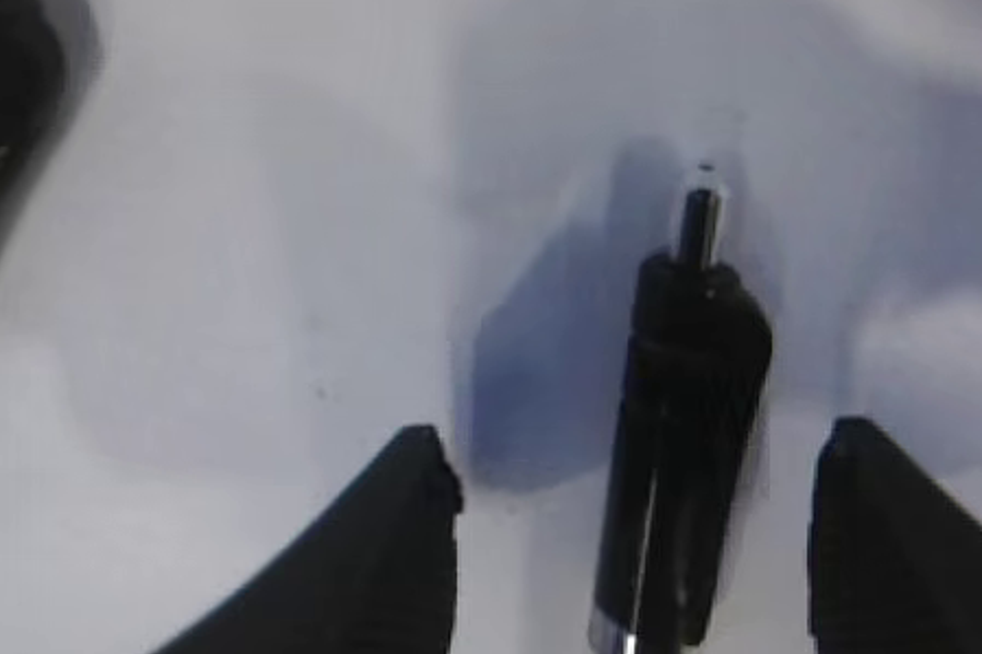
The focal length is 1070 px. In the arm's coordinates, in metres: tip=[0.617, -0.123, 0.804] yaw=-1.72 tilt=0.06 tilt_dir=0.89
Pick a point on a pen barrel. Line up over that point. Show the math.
Pen barrel: at (674, 469)
Going straight down, the gripper lands at: (624, 453)
Gap right in the image ≈ 0.005 m
Gap up in the image ≈ -0.002 m
Image right, in the arm's axes = (cos(yaw), sin(yaw)) = (cos(-1.72), sin(-1.72)) = (-0.149, -0.989)
Image up, in the arm's axes = (-sin(yaw), cos(yaw)) = (0.989, -0.149)
Move = gap right * image right + gap up * image up = 0.005 * (-0.149, -0.989) + (-0.002) * (0.989, -0.149) = (-0.003, -0.005) m
New position = tip + move = (0.617, -0.123) + (-0.003, -0.005) = (0.614, -0.128) m
Distance to move = sqrt((-0.003)^2 + (-0.005)^2) = 0.006 m
Already lined up (within 0.02 m)? 0.006 < 0.02, so yes
